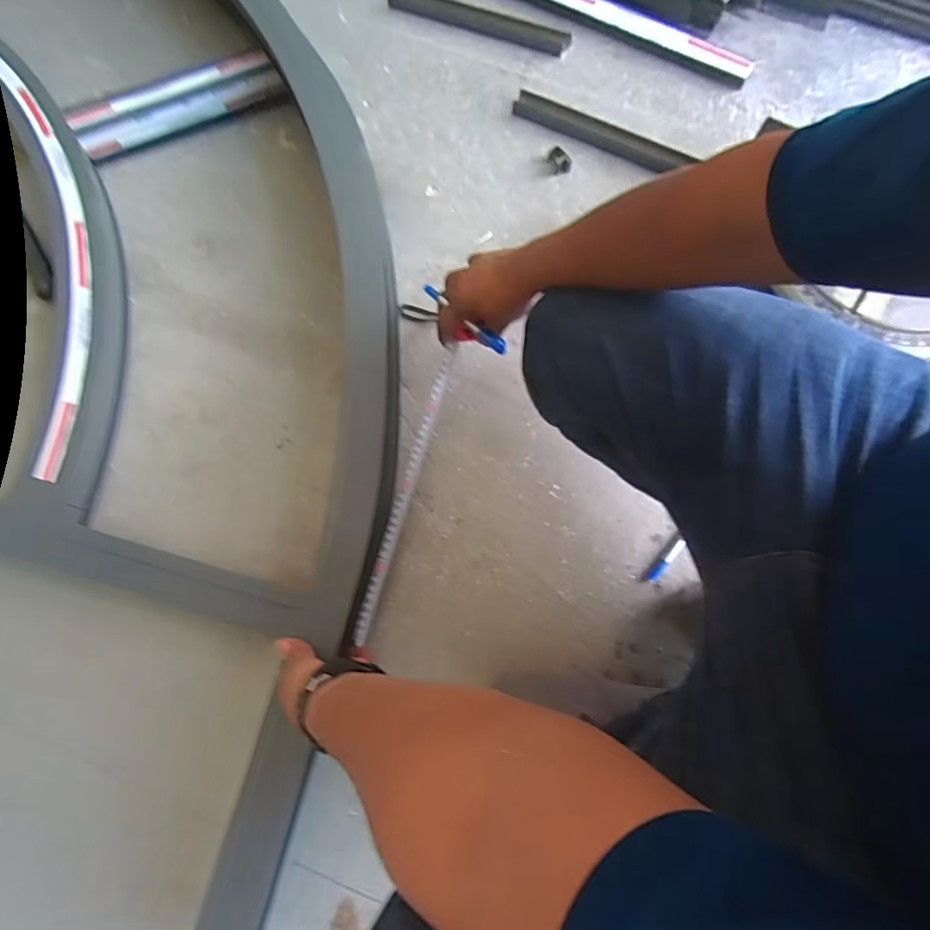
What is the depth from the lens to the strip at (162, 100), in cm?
83.9
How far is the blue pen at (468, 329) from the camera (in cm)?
65.8
